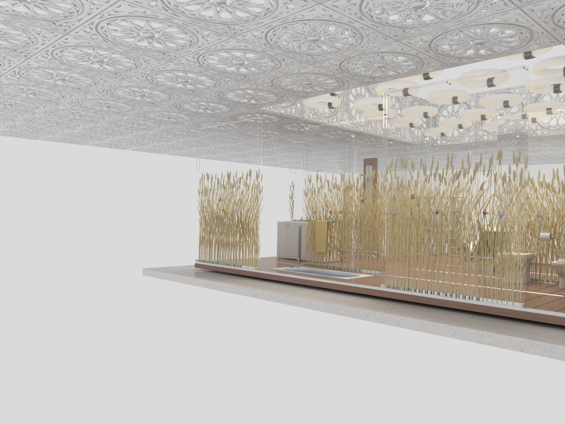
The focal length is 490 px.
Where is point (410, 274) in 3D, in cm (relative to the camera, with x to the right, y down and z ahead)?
(163, 79, 620)

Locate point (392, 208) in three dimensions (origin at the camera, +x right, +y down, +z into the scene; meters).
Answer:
(1.44, -0.05, 6.41)

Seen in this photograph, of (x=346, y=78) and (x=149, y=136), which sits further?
(x=149, y=136)

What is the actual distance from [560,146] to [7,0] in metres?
7.24

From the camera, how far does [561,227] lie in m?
7.24

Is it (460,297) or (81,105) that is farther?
(81,105)

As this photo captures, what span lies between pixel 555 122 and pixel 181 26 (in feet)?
18.6

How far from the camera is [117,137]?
12.1m

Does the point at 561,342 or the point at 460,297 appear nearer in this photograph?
the point at 561,342

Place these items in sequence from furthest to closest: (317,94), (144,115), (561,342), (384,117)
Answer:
(144,115)
(317,94)
(384,117)
(561,342)

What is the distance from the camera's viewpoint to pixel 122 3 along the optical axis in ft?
14.2

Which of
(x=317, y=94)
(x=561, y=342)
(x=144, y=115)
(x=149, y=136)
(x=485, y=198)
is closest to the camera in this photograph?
(x=561, y=342)

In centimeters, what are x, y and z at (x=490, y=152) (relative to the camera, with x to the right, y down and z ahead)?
(234, -67, 551)

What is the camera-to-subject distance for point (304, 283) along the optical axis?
7.51 m

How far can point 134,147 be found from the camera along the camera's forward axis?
1406 centimetres

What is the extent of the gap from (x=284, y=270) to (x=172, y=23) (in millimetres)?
4669

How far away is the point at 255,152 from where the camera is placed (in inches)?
329

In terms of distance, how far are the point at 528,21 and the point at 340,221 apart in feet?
15.3

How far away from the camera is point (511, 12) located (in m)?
4.37

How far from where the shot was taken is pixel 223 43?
5311 mm

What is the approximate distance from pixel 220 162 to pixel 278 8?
16.0 ft

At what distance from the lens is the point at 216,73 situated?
6.43 metres

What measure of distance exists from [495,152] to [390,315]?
85.9 inches
